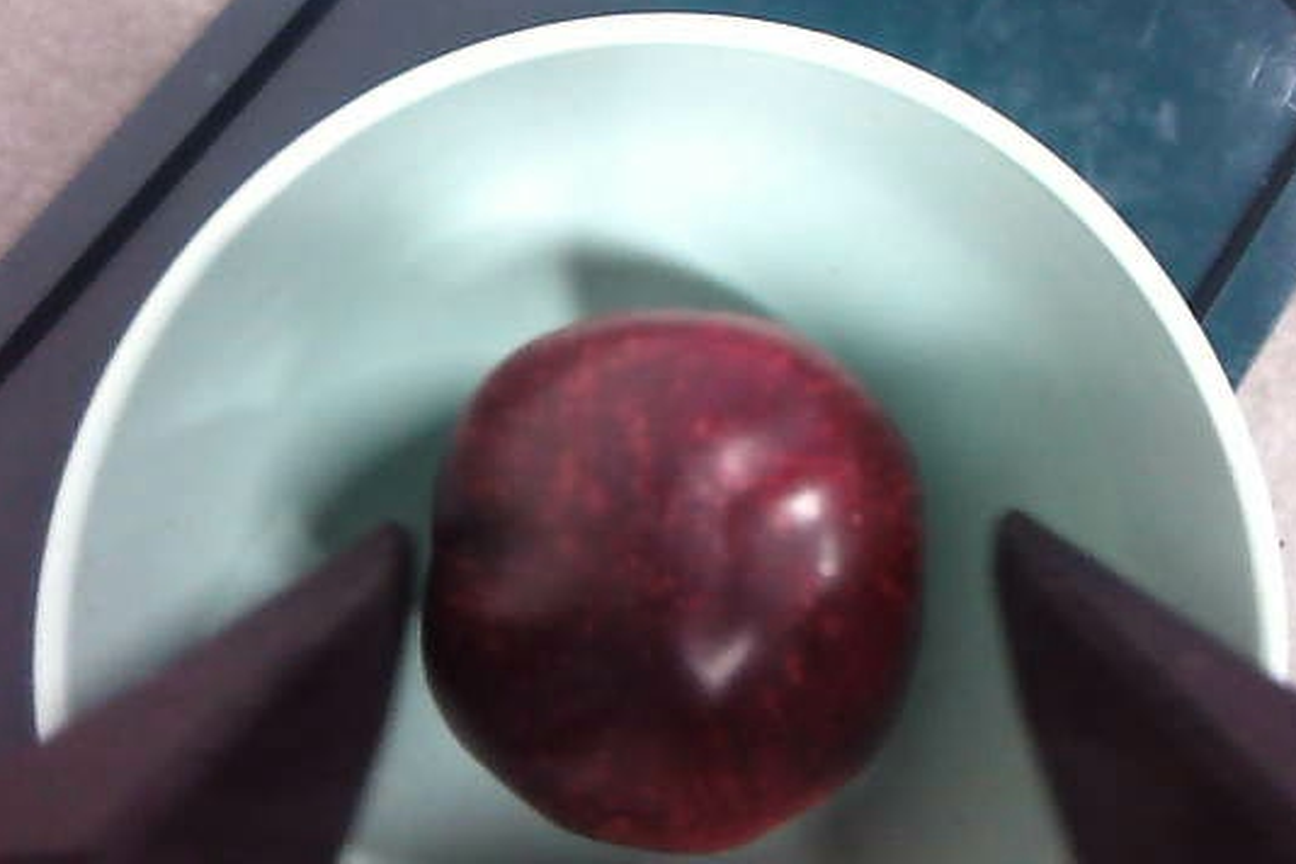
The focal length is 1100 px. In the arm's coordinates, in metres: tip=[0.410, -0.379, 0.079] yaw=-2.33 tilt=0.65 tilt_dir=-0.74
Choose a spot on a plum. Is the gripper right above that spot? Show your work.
Plum: at (678, 668)
Going straight down, the gripper lands at: (716, 547)
Offset right in the picture ≈ -0.002 m
Offset up in the picture ≈ -0.012 m
Picture right, in the arm's axes = (cos(yaw), sin(yaw)) = (cos(-2.33), sin(-2.33)) = (-0.688, -0.725)
Picture up, in the arm's axes = (-sin(yaw), cos(yaw)) = (0.725, -0.688)
Move = offset right × picture right + offset up × picture up = -0.002 × (-0.688, -0.725) + (-0.012) × (0.725, -0.688) = (-0.007, 0.010) m
Target = tip + move = (0.410, -0.379) + (-0.007, 0.010) = (0.403, -0.369) m
Length of the move = √((-0.007)² + 0.010²) = 0.012 m
Lined up (within 0.02 m)? 0.012 < 0.02, so yes
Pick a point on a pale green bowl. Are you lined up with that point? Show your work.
Pale green bowl: at (644, 188)
Going straight down, the gripper lands at: (716, 547)
Offset right in the picture ≈ -0.009 m
Offset up in the picture ≈ 0.048 m
Picture right, in the arm's axes = (cos(yaw), sin(yaw)) = (cos(-2.33), sin(-2.33)) = (-0.688, -0.725)
Picture up, in the arm's axes = (-sin(yaw), cos(yaw)) = (0.725, -0.688)
Move = offset right × picture right + offset up × picture up = -0.009 × (-0.688, -0.725) + 0.048 × (0.725, -0.688) = (0.041, -0.026) m
Target = tip + move = (0.410, -0.379) + (0.041, -0.026) = (0.451, -0.405) m
Length of the move = √(0.041² + (-0.026)²) = 0.049 m
Lined up (within 0.02 m)? 0.049 ≥ 0.02, so no
